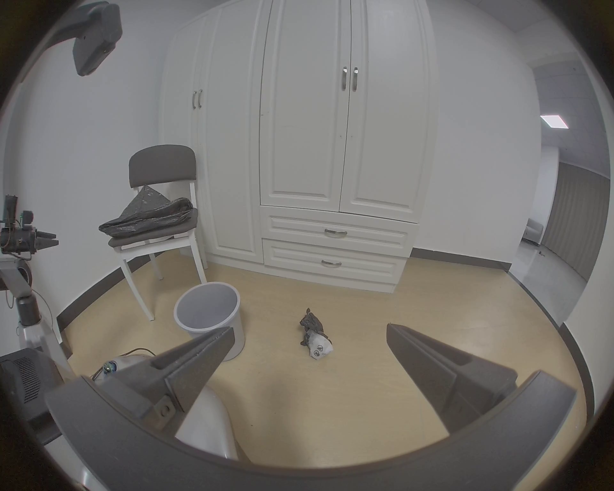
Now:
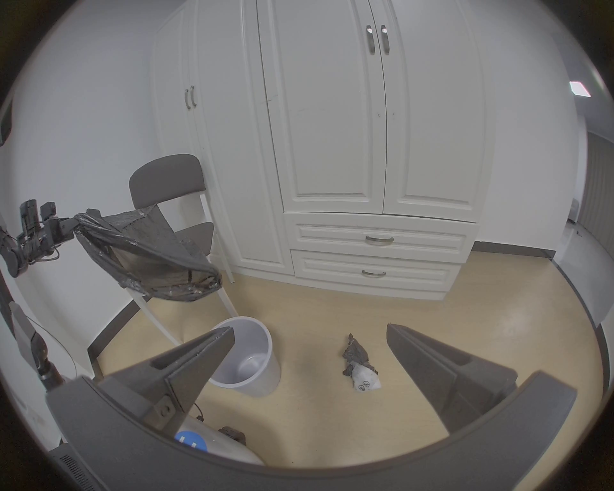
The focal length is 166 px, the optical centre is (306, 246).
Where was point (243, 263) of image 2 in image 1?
[218, 251]
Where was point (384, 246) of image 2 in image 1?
[339, 238]
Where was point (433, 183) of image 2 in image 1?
[379, 189]
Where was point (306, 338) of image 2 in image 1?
[270, 315]
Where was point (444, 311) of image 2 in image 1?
[395, 301]
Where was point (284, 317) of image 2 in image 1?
[252, 298]
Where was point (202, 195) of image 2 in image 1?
[192, 183]
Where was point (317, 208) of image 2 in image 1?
[288, 204]
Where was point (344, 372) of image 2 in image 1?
[302, 342]
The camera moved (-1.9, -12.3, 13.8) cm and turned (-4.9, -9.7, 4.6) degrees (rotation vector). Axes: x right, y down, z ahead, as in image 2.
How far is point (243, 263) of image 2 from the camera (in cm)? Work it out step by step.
Same point in image 1: (218, 251)
Lens distortion: too large to triangulate
Depth by eye ≈ 98.6 cm
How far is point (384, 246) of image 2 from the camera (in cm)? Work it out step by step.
Same point in image 1: (339, 238)
Lens distortion: small
With the camera's turn undone = (339, 238) rotated by (4.9, 9.7, -4.6) degrees = (369, 219)
Disparity in y = 219 - 246 = -27 px
Pixels from centre = 219 - 246 = -27 px
Depth = (focal length · move down - pixels from centre · move ahead) / disparity = (166 · (-12.3) - (-27) · 13.8) / (-27) = (-2041.8 - (-372.6)) / (-27) = -1669.2 / (-27) = 61.8 cm
